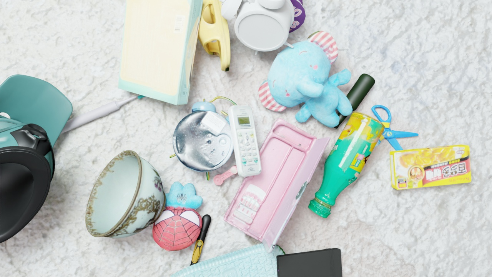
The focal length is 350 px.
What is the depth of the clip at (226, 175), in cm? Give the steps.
Edge pixels: (214, 182), (237, 168)
Real size ≈ 5.4 cm
Apparent size = √((237 - 214)² + (182 - 168)²) = 27 px
Depth = focal length × real size / apparent size = 350 × 5.4 / 27 = 70.0 cm
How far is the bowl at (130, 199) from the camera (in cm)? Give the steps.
Edge pixels: (126, 150), (126, 237)
Real size ≈ 15.9 cm
Apparent size = 237 - 150 = 87 px
Depth = focal length × real size / apparent size = 350 × 15.9 / 87 = 64.0 cm
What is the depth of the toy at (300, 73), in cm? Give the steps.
Edge pixels: (324, 31), (324, 125)
Real size ≈ 17.9 cm
Apparent size = 125 - 31 = 94 px
Depth = focal length × real size / apparent size = 350 × 17.9 / 94 = 66.6 cm
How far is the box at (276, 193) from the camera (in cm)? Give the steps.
Edge pixels: (304, 131), (247, 235)
Real size ≈ 22.0 cm
Apparent size = √((304 - 247)² + (235 - 131)²) = 119 px
Depth = focal length × real size / apparent size = 350 × 22.0 / 119 = 64.7 cm
